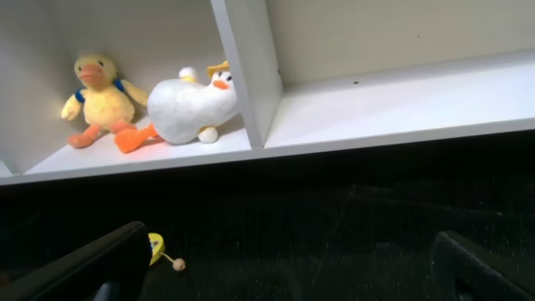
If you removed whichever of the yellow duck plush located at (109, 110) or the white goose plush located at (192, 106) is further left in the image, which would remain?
The white goose plush.
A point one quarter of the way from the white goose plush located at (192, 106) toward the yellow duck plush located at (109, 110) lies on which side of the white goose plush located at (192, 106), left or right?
Left.
